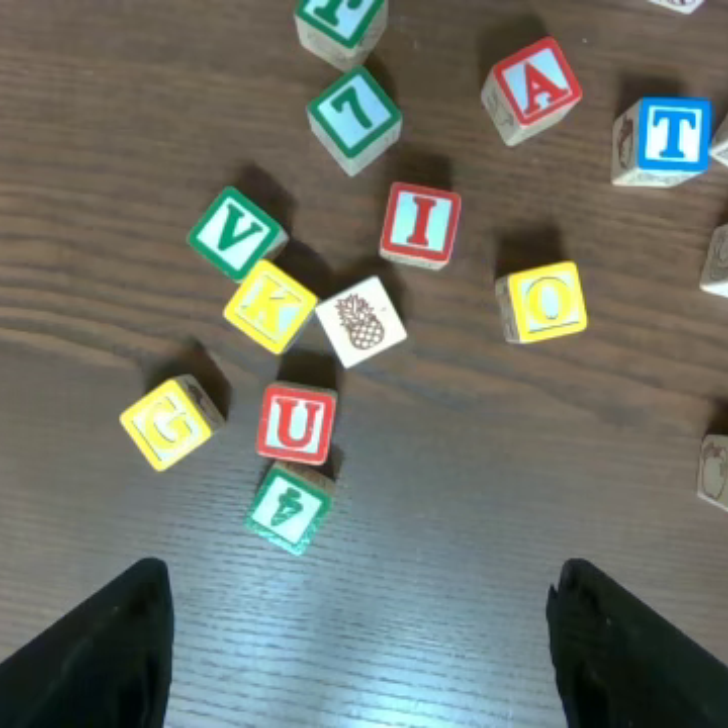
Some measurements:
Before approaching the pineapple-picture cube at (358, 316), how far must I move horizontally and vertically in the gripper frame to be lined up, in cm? You'd move 0.1cm right and 3.2cm down.
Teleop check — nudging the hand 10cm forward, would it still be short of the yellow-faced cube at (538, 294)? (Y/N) Y.
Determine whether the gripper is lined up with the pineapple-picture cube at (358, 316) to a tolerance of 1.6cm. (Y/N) N.
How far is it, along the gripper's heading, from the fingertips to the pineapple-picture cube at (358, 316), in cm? 18.8cm.
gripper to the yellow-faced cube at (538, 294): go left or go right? Should be right.
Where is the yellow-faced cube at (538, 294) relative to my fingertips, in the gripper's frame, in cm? Move 7.7cm right, 2.3cm down and 19.2cm forward.
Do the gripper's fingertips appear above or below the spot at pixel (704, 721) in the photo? The gripper's fingertips appear above the spot at pixel (704, 721) in the photo.
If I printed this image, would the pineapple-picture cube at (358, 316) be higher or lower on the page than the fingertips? In the image, the pineapple-picture cube at (358, 316) appears higher than the fingertips.
